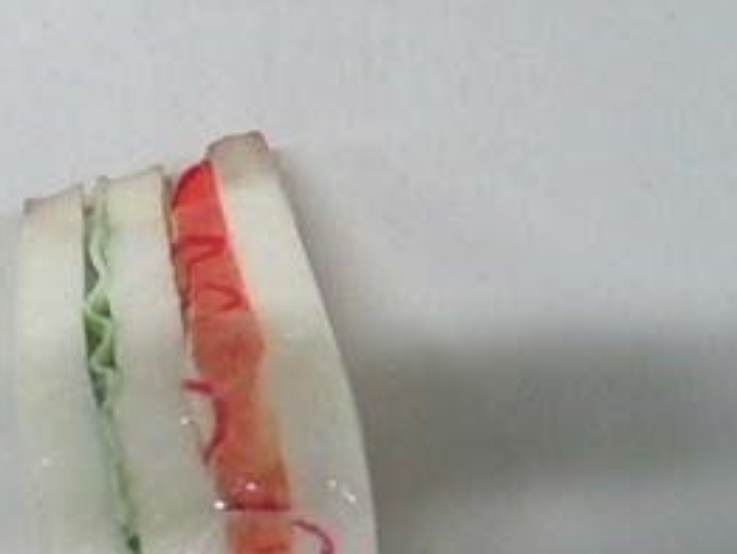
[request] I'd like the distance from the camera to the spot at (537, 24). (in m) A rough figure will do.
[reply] 0.22m
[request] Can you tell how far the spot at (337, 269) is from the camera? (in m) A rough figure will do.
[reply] 0.22m
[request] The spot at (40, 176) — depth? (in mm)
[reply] 215mm
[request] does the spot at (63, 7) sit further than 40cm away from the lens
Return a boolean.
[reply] False
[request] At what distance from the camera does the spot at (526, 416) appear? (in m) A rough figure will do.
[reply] 0.23m
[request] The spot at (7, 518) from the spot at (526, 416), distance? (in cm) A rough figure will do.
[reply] 11cm
